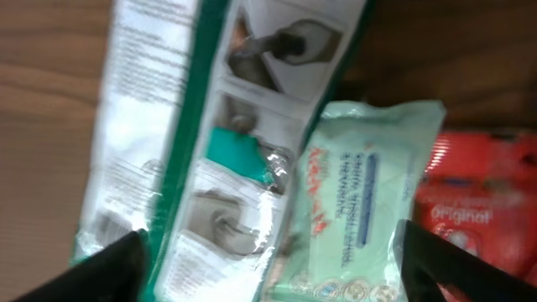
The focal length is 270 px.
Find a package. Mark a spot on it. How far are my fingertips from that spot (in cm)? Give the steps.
Where the fingertips would meet: at (265, 249), depth ≈ 9.5 cm
Package: at (364, 158), depth ≈ 12.8 cm
Forward = object depth − fingertip depth = 12.8 − 9.5 = 3.3 cm
Right of the fingertips ≈ 4.7 cm
Down from the fingertips ≈ -3.1 cm
Straight-line distance = √(forward² + right² + down²) = √(3.3² + 4.7² + (-3.1)²) = 6.5 cm
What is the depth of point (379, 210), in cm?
13.2
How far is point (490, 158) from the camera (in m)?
0.135
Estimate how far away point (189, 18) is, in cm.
13.2
